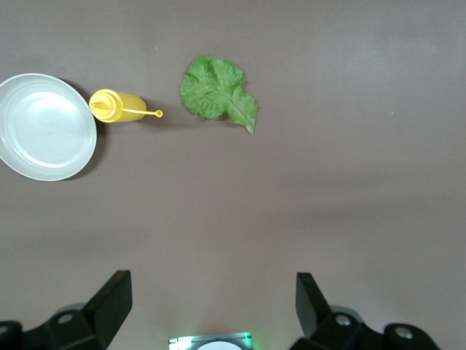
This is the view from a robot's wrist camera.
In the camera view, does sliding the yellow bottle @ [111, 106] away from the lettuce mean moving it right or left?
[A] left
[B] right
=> A
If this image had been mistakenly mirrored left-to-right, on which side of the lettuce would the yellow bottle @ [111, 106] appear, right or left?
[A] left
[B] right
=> B
